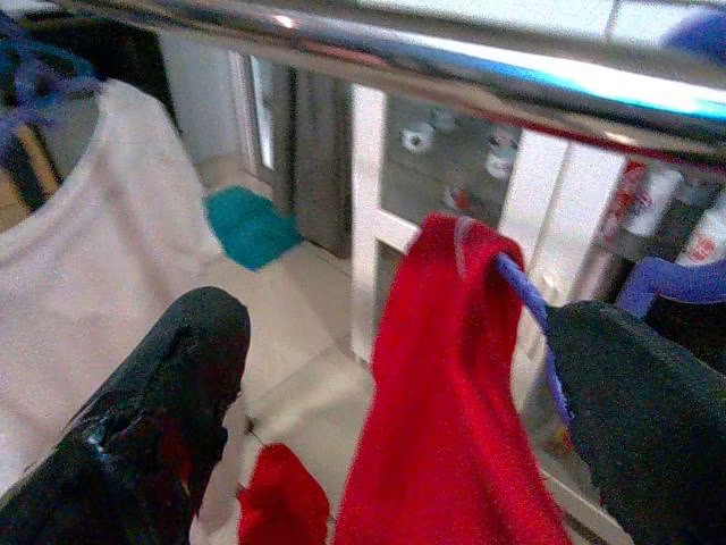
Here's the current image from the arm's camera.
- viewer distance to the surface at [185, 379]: 72mm
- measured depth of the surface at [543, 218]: 647mm
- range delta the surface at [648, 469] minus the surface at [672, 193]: -529mm
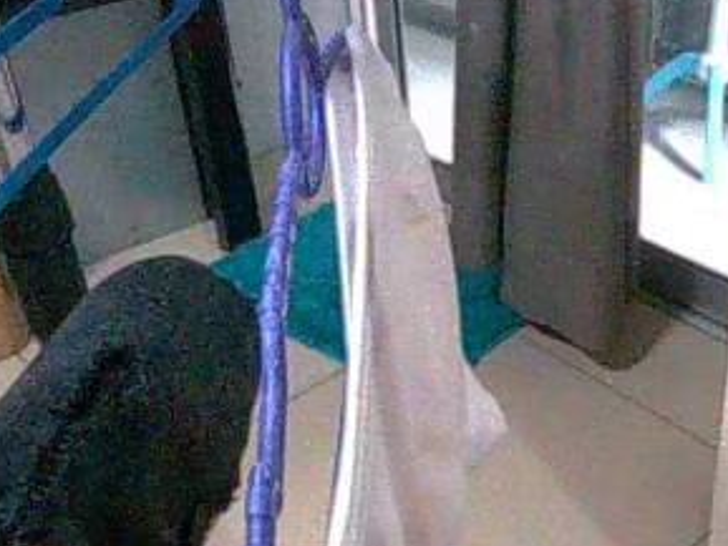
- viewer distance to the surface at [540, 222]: 1221mm
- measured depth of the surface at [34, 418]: 75mm
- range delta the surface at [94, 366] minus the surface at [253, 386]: -23mm
